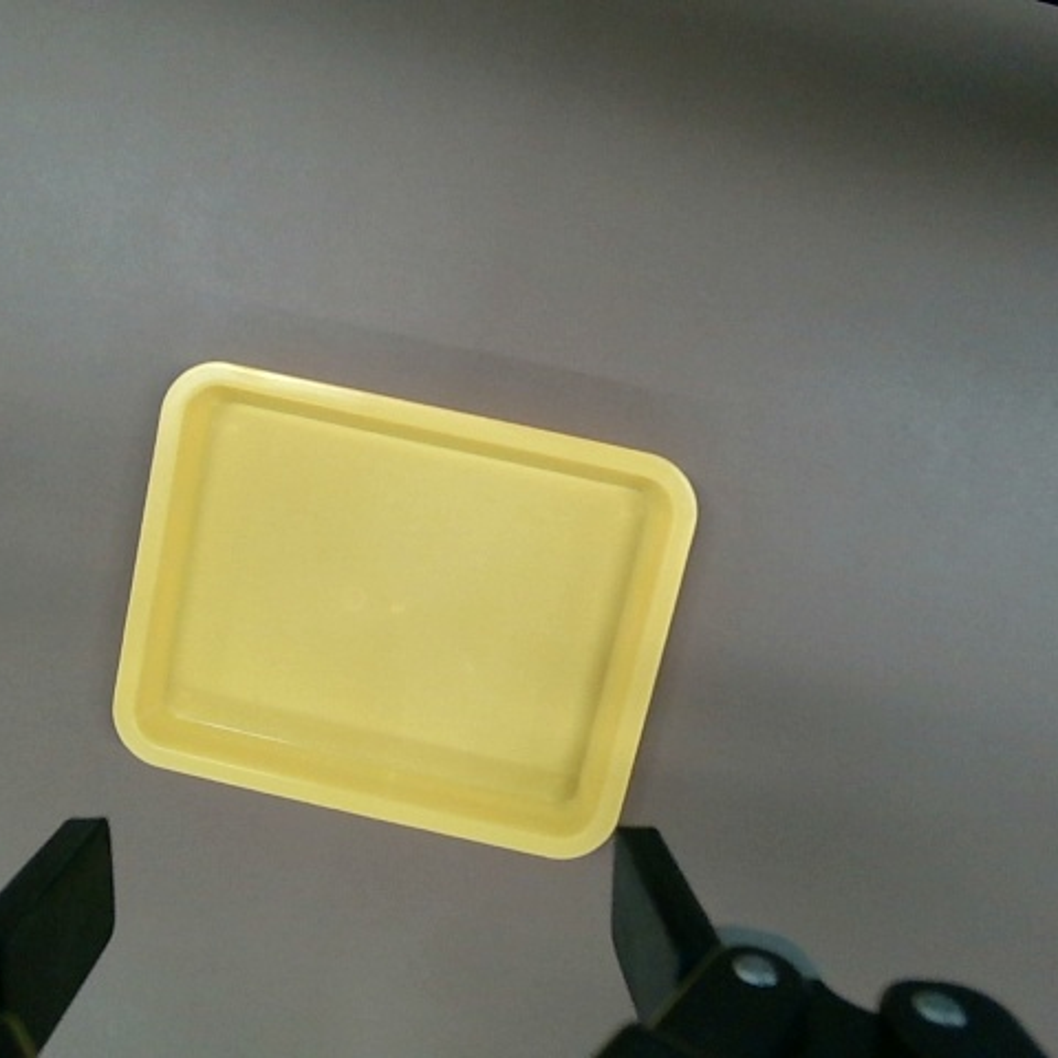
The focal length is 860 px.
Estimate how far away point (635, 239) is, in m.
0.523
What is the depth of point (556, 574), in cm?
55.2
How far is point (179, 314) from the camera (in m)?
0.547
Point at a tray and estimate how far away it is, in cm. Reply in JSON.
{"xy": [402, 607], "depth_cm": 56.1}
